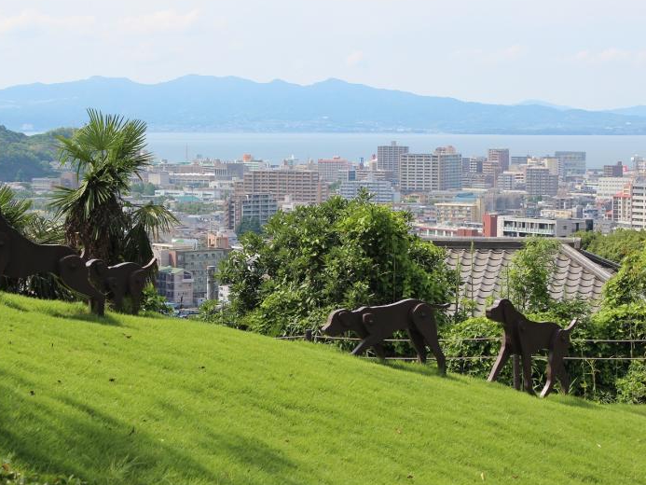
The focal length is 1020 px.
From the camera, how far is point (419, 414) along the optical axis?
27.8 ft

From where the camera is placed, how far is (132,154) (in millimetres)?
14840

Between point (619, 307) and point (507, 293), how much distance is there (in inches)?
72.5

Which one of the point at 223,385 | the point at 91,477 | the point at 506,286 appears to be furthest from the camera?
the point at 506,286

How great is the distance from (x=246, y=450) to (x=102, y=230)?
331 inches

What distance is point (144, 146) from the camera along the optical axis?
1540cm

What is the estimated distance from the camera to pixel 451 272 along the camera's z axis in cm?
1770

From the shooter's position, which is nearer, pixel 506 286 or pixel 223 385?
pixel 223 385

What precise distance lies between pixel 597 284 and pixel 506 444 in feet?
37.4

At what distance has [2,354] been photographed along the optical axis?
7.01 metres

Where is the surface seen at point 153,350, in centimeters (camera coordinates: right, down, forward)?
(-139, 89, 842)

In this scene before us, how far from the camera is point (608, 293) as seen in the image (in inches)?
640

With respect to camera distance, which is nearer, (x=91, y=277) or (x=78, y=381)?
(x=78, y=381)

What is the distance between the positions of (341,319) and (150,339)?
7.62 ft

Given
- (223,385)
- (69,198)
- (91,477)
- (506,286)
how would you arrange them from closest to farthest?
(91,477) → (223,385) → (69,198) → (506,286)

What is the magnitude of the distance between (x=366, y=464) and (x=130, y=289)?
14.4 feet

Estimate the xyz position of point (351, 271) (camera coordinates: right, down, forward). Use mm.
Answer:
(457, 464, 16098)

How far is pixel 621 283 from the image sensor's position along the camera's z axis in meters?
16.1

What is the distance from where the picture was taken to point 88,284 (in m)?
9.48

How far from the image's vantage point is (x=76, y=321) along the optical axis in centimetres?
911

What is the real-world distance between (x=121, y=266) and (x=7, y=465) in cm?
617

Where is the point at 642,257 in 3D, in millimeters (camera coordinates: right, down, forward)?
(4954, 238, 15674)
